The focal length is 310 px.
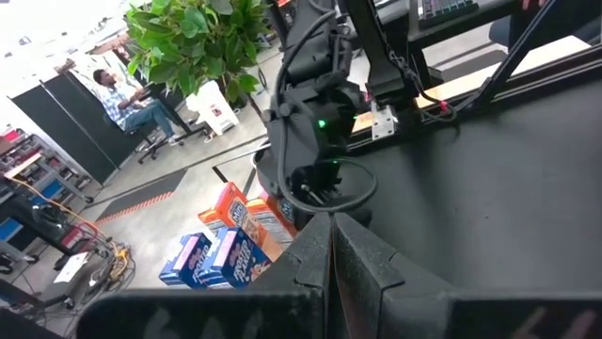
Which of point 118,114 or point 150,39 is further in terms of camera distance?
point 118,114

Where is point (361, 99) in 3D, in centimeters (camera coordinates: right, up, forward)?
(7.1, 8.9, 37.4)

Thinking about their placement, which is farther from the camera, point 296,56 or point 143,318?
point 296,56

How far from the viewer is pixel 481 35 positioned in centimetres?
247.5

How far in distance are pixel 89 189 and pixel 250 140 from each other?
3.268 m

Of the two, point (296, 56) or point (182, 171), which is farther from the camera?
point (182, 171)

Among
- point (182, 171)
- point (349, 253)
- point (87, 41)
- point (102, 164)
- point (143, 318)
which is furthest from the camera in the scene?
point (102, 164)

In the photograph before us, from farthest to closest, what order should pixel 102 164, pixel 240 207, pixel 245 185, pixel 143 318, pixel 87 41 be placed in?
pixel 102 164 > pixel 87 41 > pixel 245 185 > pixel 240 207 > pixel 143 318

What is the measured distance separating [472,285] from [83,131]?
5782 millimetres

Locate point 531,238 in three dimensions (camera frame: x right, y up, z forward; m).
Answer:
(0.285, -0.083, 0.377)

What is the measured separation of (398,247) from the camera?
1.523ft

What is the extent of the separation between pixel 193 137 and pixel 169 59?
4.519 m

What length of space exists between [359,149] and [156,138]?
5548mm

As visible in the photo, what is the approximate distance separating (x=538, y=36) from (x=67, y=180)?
5.751 m

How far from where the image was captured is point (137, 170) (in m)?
4.813

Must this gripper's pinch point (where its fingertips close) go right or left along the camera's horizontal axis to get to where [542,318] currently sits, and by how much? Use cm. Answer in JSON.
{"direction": "right", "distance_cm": 1.8}

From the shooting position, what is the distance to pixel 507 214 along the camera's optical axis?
417mm

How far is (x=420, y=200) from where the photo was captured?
510mm

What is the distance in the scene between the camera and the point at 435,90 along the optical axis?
0.725m

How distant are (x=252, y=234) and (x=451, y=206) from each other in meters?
0.331

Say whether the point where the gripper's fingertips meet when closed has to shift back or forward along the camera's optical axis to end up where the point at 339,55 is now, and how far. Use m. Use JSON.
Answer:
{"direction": "forward", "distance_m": 0.226}

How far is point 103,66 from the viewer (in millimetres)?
4643

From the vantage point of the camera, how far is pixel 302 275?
6.2 centimetres

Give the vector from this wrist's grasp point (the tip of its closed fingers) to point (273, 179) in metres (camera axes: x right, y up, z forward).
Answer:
(-0.046, 0.011, 0.253)

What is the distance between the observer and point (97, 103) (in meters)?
4.937

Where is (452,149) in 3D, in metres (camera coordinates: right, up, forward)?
(0.277, 0.043, 0.563)

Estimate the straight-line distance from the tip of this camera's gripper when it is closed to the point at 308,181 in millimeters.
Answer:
269
